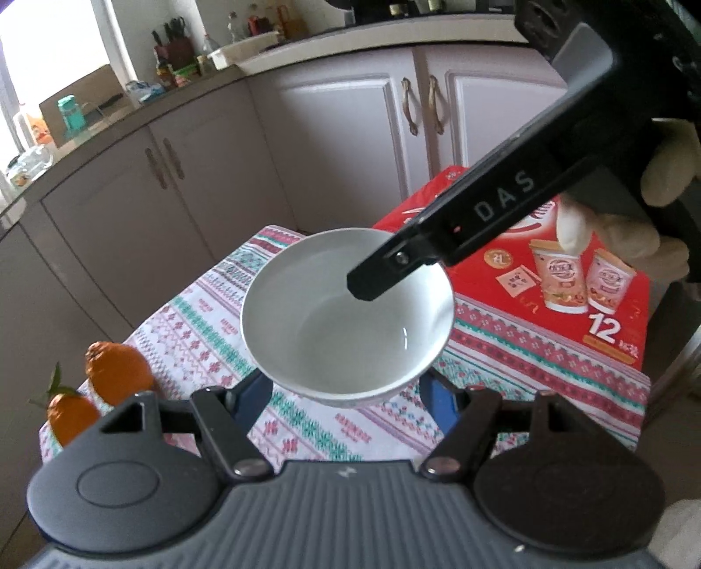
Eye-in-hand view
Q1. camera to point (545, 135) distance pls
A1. 70 mm

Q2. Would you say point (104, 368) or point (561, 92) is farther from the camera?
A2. point (561, 92)

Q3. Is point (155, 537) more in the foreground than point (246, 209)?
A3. yes

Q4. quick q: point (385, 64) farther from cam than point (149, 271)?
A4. no

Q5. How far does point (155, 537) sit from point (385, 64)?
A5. 807 mm

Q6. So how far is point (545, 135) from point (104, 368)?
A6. 405 mm

